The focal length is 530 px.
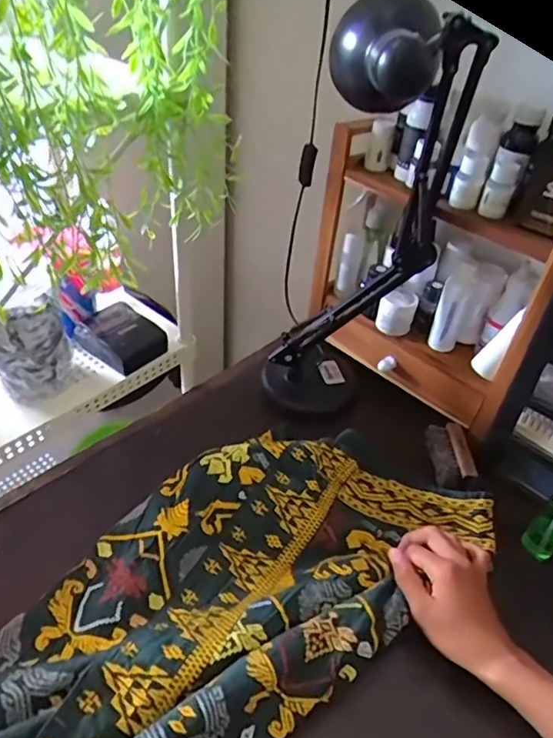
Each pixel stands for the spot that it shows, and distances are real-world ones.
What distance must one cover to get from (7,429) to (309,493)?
0.35 m

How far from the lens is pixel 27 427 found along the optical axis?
0.60 meters

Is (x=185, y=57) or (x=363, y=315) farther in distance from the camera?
(x=363, y=315)

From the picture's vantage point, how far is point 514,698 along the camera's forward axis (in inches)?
18.40

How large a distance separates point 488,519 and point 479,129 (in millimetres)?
433

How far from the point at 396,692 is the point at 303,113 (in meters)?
0.70

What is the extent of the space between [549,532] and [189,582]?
0.41m

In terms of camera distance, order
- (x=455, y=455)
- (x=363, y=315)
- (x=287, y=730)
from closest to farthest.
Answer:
1. (x=287, y=730)
2. (x=455, y=455)
3. (x=363, y=315)

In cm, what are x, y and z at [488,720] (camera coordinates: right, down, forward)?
(19.2, 31.8, 47.9)

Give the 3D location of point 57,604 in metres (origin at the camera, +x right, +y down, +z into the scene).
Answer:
(-0.215, 0.232, 0.530)

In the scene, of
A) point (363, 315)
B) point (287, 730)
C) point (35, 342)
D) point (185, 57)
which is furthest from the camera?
point (363, 315)

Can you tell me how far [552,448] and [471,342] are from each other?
17.1 centimetres

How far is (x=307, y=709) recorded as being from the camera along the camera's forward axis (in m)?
0.46

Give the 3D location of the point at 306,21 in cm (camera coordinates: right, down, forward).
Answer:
(3.9, -44.3, 68.0)

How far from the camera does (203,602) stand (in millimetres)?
539

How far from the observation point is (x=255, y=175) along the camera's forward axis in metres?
0.91

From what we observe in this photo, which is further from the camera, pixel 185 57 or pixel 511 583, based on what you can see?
pixel 511 583

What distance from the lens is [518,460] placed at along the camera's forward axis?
0.66m

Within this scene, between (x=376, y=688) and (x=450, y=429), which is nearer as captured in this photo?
(x=376, y=688)

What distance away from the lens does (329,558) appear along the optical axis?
1.873ft

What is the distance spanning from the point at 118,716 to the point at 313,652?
6.70 inches

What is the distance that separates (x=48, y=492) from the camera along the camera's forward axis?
0.62 meters

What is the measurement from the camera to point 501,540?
2.075 feet
